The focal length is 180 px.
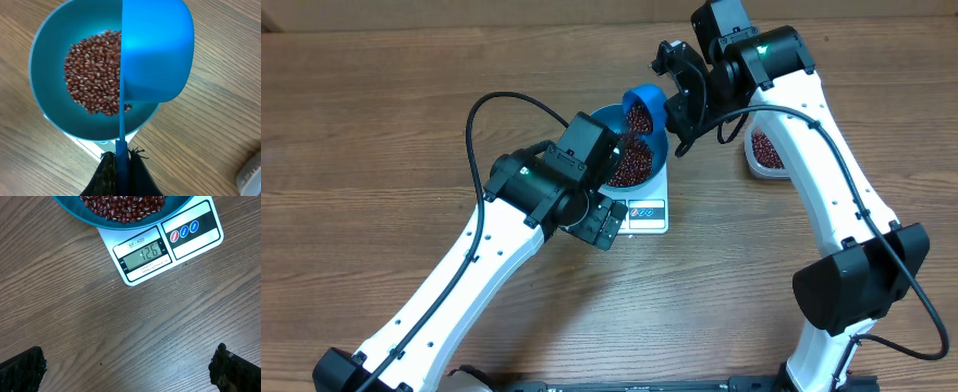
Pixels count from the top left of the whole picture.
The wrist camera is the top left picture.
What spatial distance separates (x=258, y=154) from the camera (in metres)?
0.266

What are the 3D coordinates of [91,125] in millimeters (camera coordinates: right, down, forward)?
(-54, 37, 239)

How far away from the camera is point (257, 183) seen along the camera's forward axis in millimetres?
211

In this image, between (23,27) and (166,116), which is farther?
(23,27)

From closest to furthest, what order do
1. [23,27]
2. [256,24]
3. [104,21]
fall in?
[104,21] → [256,24] → [23,27]

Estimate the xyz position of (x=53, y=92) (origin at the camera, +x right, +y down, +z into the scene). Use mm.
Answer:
(-106, -8, 240)

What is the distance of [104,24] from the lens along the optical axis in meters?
0.244

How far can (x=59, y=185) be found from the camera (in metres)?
0.332

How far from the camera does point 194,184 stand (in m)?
0.293

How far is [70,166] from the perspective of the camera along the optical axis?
325mm

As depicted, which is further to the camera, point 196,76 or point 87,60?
point 196,76

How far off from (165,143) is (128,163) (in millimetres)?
231

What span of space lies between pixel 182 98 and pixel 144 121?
11.7cm

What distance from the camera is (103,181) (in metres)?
0.063

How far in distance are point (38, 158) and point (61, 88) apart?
0.563 ft

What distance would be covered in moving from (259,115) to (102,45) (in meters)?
0.259

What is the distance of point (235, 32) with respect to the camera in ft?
0.880
